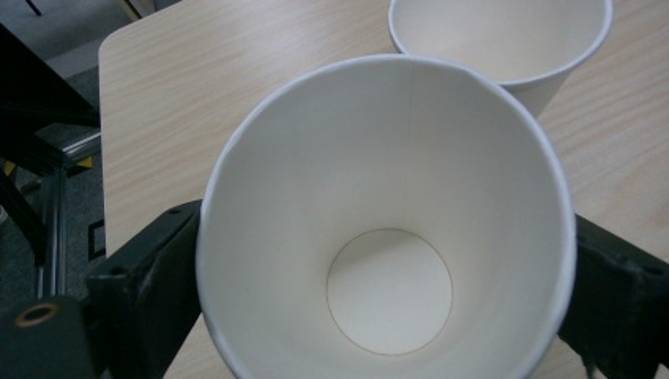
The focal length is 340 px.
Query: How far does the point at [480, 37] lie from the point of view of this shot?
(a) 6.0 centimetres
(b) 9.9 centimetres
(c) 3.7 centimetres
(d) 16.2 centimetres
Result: (d)
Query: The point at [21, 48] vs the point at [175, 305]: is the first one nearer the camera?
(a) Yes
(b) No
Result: (b)
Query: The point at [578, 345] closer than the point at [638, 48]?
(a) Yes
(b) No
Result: (a)
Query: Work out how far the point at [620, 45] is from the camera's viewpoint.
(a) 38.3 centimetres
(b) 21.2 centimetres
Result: (b)
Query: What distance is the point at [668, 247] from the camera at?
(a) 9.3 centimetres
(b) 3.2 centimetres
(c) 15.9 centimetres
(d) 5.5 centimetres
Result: (c)
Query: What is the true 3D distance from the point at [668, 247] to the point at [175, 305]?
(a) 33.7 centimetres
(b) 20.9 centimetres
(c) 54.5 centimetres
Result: (b)
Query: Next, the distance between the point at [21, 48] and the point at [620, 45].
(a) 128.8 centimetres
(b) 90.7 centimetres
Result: (a)
